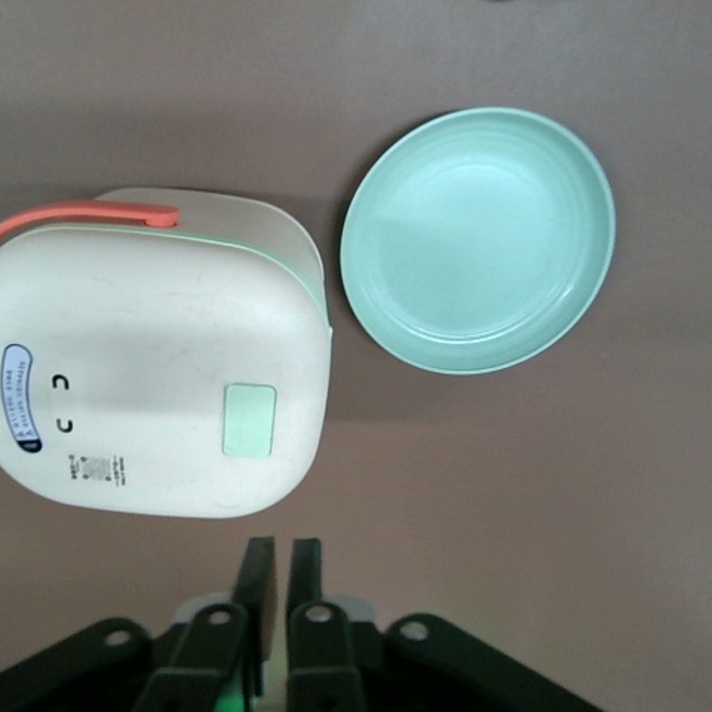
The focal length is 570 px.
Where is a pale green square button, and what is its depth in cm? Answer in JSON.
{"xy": [248, 404], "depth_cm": 28.7}
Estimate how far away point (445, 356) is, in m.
0.465
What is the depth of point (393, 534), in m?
0.568
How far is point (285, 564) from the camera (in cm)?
58.5
